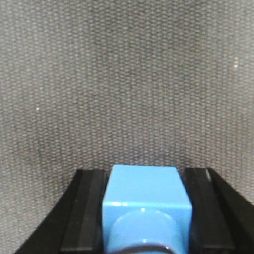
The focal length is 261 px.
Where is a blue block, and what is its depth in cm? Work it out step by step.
Location: (144, 193)
Edges: (101, 209), (192, 209)
Size in pixels = 192 − 101 = 91 px
Physical size ≈ 2.9 cm
Depth = focal length × physical size ÷ size in pixels = 261 × 2.9 ÷ 91 = 8.3 cm
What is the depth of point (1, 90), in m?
0.124
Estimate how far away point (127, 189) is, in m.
0.091
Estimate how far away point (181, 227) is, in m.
0.085
